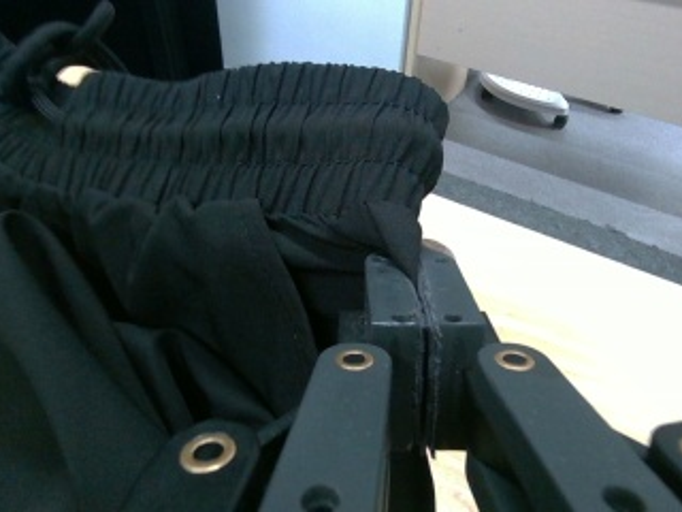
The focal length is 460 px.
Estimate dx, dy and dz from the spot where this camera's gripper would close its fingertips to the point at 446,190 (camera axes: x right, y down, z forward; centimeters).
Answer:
(31.3, -20.9, 130.1)

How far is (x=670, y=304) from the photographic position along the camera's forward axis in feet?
1.088

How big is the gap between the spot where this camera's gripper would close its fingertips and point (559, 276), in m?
0.285

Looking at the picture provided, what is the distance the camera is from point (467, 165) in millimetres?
1517

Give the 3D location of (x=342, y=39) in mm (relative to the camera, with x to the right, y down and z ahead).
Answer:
(6, -686, 1465)

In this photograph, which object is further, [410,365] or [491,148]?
[491,148]

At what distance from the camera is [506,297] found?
335 mm

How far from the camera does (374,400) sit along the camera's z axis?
6.3cm

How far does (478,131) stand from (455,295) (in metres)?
1.727

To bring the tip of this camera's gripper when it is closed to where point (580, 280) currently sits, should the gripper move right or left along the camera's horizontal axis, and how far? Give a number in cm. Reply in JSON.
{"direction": "right", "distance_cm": 17.1}

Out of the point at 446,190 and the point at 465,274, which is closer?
the point at 465,274

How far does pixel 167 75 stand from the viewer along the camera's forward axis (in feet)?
4.869

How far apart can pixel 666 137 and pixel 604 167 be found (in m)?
0.389

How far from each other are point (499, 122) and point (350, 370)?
1836mm

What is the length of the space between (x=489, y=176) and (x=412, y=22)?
52.3 cm

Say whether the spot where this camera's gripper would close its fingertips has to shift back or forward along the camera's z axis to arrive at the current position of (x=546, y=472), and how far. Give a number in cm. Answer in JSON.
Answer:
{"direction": "back", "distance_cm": 6.2}

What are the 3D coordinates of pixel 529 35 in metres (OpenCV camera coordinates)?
(0.507, -0.592, 1.209)

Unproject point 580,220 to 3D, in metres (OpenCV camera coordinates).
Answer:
(0.702, -0.103, 1.312)

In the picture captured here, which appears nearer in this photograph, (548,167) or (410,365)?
(410,365)

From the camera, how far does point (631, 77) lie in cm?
112.1

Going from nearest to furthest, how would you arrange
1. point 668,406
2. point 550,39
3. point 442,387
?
point 442,387 < point 668,406 < point 550,39

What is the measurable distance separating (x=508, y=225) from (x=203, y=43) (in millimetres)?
1338

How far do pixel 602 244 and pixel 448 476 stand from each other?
3.970ft

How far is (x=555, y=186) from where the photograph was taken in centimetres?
143.3

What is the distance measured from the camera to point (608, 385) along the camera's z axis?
0.929 feet

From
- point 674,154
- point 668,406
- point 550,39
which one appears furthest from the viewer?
point 674,154

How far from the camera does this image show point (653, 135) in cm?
167.0
